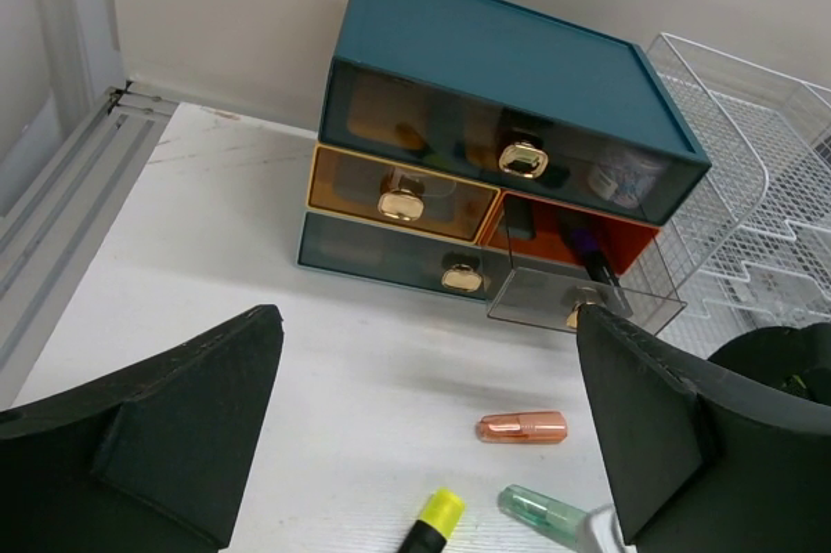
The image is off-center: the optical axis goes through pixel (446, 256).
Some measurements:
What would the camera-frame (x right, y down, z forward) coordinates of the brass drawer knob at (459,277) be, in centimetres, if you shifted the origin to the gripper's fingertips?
(1.9, 0.4, 39.1)
